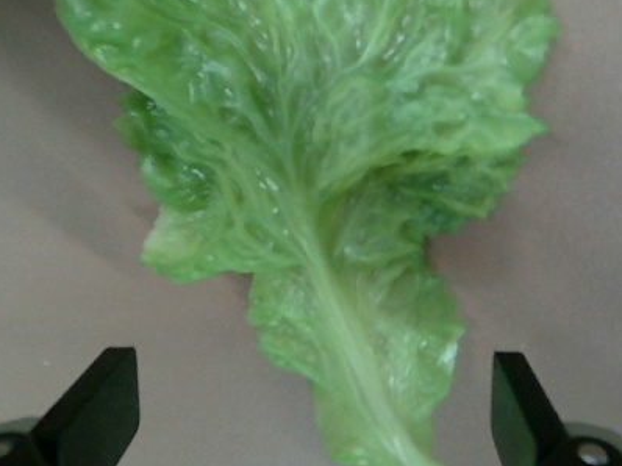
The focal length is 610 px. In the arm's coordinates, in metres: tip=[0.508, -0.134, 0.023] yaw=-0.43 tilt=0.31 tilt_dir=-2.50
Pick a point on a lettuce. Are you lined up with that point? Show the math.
Lettuce: pixel (327, 33)
Spot straight below the gripper: (320, 365)
Gap right in the image ~ 0.003 m
Gap up in the image ~ 0.088 m
Image right, in the arm's axes = (cos(yaw), sin(yaw)) = (cos(-0.43), sin(-0.43)) = (0.909, -0.417)
Image up, in the arm's axes = (-sin(yaw), cos(yaw)) = (0.417, 0.909)
Move = gap right * image right + gap up * image up = 0.003 * (0.909, -0.417) + 0.088 * (0.417, 0.909) = (0.039, 0.079) m
Target = tip + move = (0.508, -0.134) + (0.039, 0.079) = (0.547, -0.055) m
Length of the move = sqrt(0.039**2 + 0.079**2) = 0.088 m
Lined up (within 0.02 m)? 0.088 >= 0.02, so no
